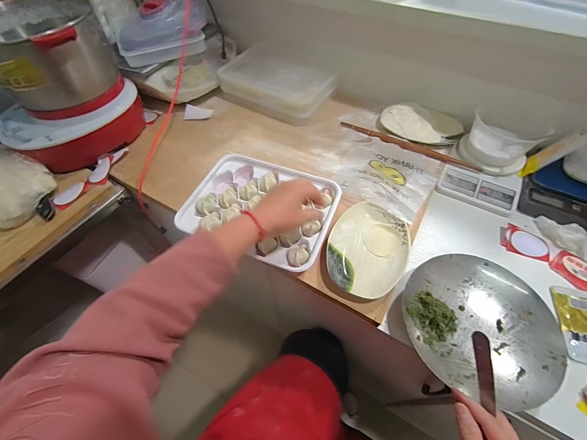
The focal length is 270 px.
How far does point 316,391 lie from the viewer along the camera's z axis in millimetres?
537

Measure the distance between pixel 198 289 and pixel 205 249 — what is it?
0.049 m

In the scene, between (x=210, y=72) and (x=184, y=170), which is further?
(x=210, y=72)

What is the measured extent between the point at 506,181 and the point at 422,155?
18.3 cm

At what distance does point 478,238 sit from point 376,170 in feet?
0.814

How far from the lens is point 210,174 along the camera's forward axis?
0.594 m

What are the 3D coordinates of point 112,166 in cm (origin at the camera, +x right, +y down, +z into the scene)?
(-43.0, -12.8, 64.9)

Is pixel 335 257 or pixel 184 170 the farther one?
pixel 184 170

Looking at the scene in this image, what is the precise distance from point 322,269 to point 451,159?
41.8cm

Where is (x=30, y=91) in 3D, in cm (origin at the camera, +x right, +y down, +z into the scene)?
(-51.9, -25.4, 53.7)

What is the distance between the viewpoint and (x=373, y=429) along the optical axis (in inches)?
39.34

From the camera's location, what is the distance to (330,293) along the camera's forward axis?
1.544ft

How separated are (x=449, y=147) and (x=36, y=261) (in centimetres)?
93.8

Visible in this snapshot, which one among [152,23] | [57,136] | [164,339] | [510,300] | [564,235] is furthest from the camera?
[152,23]

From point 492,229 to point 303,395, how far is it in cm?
50.8

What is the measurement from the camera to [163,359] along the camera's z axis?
313mm

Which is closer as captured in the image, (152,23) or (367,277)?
(367,277)

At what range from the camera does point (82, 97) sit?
59.8cm

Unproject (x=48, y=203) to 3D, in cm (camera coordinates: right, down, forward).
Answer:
(-52.4, -3.6, 58.3)

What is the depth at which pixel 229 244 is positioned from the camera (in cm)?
35.9

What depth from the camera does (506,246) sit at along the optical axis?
0.538 meters

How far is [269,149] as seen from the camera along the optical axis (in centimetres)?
68.1

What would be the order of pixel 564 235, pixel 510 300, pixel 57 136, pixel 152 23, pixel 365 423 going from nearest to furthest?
pixel 510 300 → pixel 564 235 → pixel 57 136 → pixel 152 23 → pixel 365 423
